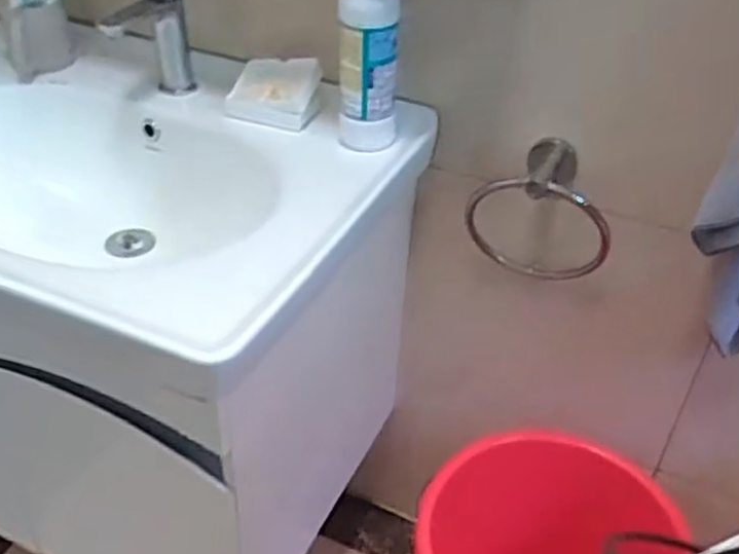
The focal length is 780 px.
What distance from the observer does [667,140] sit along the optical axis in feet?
2.917

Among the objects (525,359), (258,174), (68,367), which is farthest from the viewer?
(525,359)

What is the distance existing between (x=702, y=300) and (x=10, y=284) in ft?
2.477

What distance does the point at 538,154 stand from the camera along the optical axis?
0.946 meters

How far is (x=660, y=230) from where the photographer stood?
92.6 cm

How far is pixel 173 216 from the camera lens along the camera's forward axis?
1.057 metres

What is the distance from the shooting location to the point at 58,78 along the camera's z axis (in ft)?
3.411

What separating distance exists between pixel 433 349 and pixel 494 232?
11.58 inches

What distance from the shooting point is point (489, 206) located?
0.931 m

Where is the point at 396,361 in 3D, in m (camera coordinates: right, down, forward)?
(0.041, 0.127, 1.181)

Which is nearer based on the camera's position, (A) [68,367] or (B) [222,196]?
(A) [68,367]

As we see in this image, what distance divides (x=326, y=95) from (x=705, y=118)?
46.9 centimetres

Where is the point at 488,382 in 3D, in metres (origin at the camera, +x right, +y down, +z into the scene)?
(0.194, 0.171, 1.264)

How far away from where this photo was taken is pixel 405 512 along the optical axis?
1467 millimetres

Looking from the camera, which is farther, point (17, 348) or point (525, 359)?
point (525, 359)

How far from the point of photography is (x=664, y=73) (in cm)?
85.2

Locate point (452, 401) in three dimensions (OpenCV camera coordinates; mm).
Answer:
(135, 200, 1257)

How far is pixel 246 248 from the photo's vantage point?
40.19 inches

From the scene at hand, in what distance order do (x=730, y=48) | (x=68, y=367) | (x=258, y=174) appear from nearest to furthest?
1. (x=68, y=367)
2. (x=730, y=48)
3. (x=258, y=174)

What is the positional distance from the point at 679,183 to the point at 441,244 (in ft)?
1.068

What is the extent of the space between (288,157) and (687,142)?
477 millimetres

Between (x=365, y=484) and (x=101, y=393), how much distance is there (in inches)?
29.60

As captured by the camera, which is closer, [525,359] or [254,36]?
[254,36]
